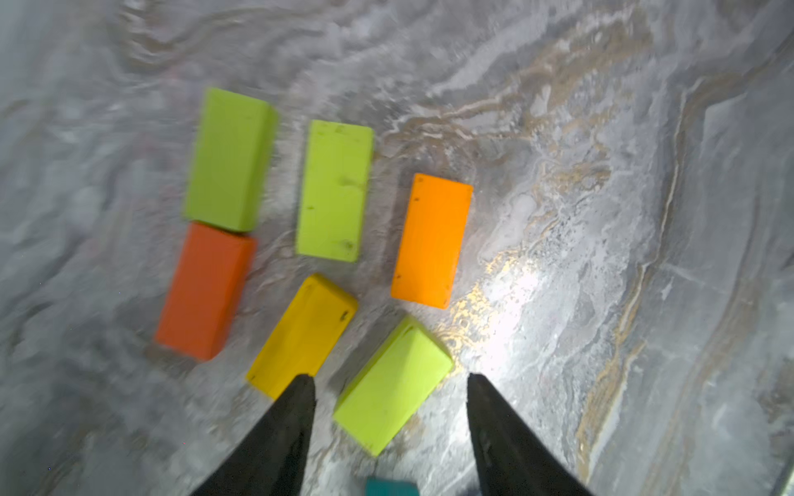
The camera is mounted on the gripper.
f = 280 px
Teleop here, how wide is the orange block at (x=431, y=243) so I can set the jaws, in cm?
roughly 2.8 cm

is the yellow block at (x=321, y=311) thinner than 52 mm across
Yep

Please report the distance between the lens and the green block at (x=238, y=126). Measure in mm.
Close to 128 mm.

